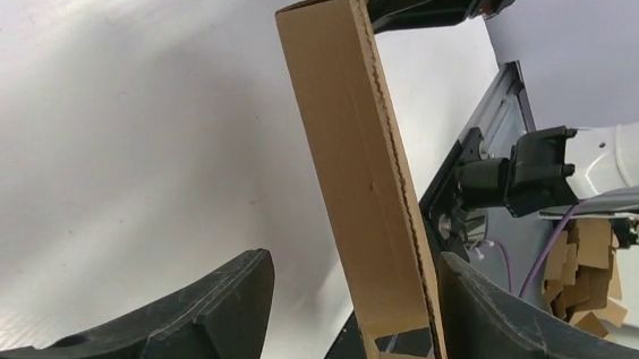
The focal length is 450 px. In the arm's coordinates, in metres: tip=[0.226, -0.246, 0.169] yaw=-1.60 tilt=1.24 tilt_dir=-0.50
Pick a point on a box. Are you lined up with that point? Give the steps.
Box: at (325, 30)
Spot straight below the gripper: (129, 255)
Error right in the picture ≈ 0.018 m
Error up in the picture ≈ 0.101 m
Picture right, in the arm's axes = (cos(yaw), sin(yaw)) = (cos(-1.60), sin(-1.60)) = (-0.029, -1.000)
Picture up, in the arm's axes = (-sin(yaw), cos(yaw)) = (1.000, -0.029)
Move = error right * picture right + error up * picture up = 0.018 * (-0.029, -1.000) + 0.101 * (1.000, -0.029) = (0.100, -0.021) m
Goal = tip + move = (0.226, -0.246) + (0.100, -0.021) = (0.326, -0.267) m
Length of the move = sqrt(0.100^2 + (-0.021)^2) = 0.102 m
Lined up (within 0.02 m)? 0.102 >= 0.02, so no
